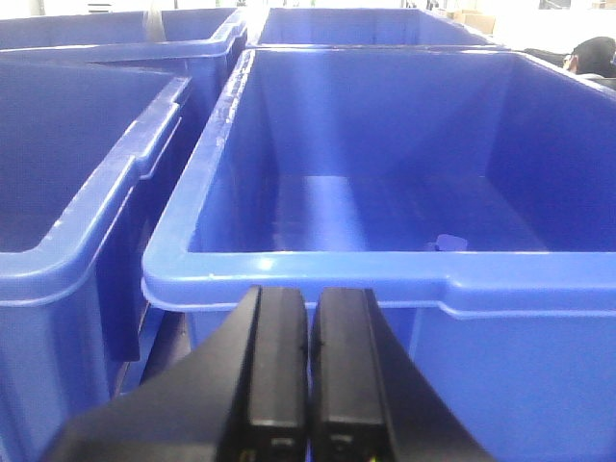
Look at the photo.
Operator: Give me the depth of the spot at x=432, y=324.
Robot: 197 millimetres
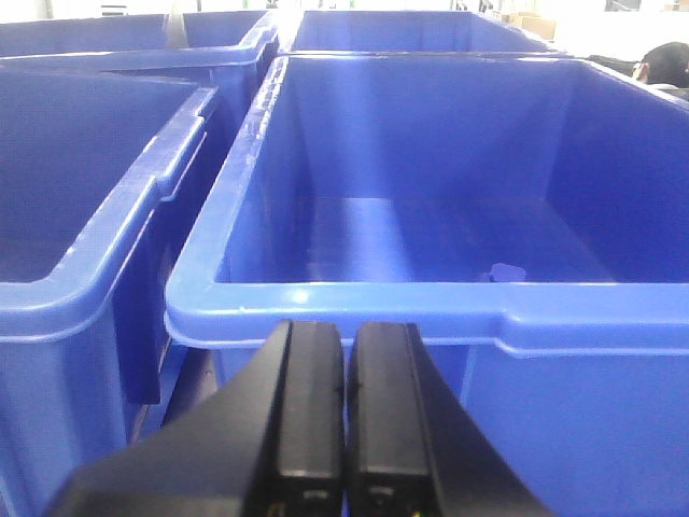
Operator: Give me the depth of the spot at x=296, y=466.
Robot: 77 millimetres
